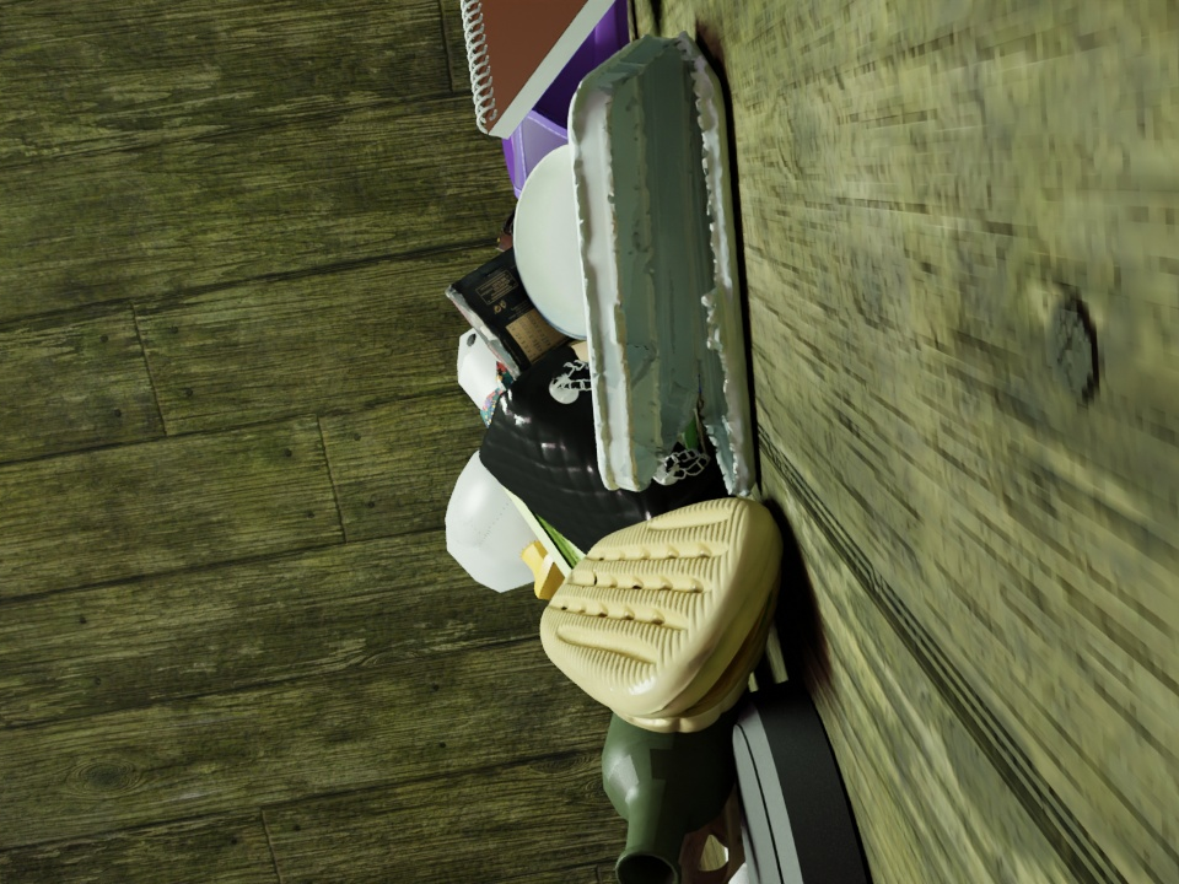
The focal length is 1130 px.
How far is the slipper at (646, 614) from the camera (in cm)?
56.1
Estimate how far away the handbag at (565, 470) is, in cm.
71.2
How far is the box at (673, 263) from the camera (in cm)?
52.4
